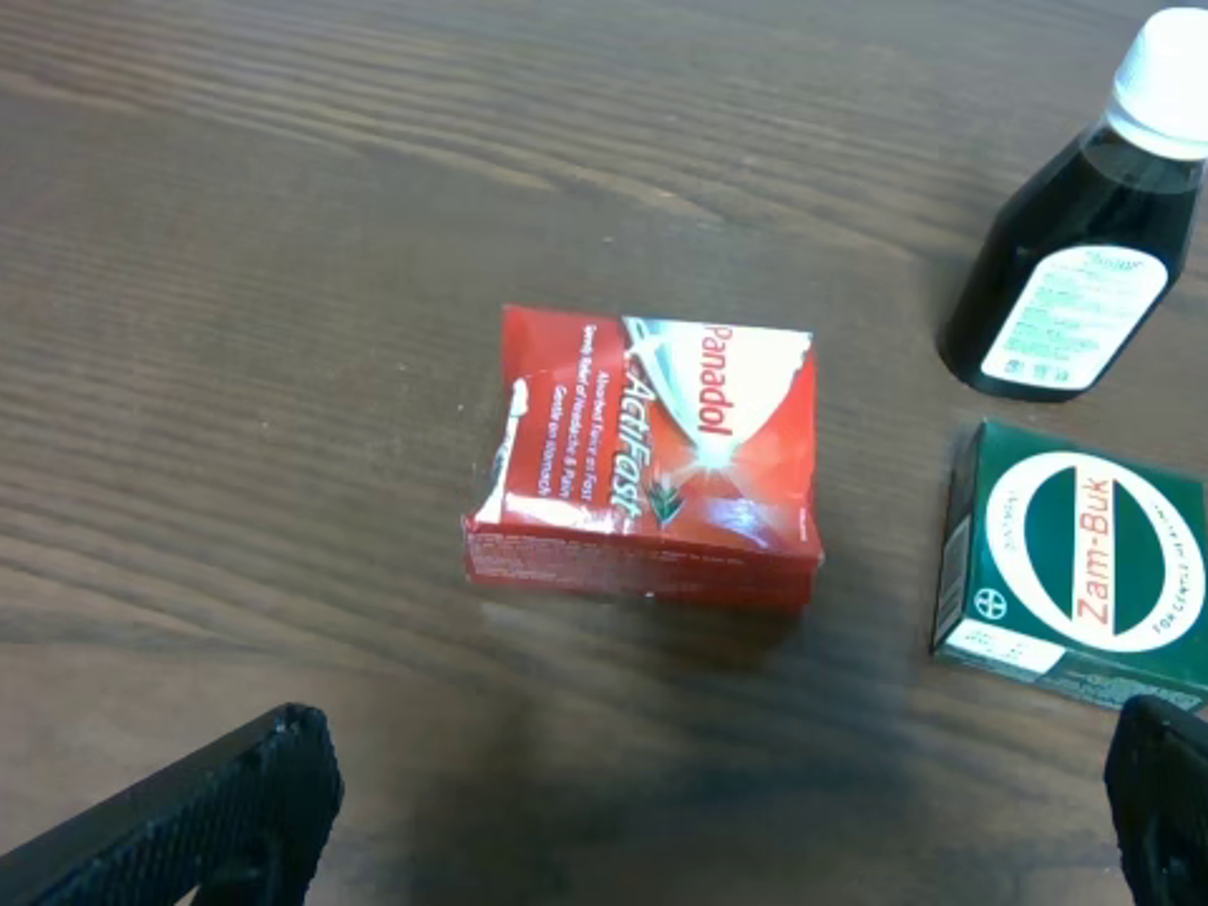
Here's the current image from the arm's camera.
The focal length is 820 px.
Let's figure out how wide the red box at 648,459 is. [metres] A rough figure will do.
0.08 m.
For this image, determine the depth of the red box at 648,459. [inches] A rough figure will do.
8 in.
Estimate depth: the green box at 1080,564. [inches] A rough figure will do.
8 in.
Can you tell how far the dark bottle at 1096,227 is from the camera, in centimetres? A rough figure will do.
21 cm.
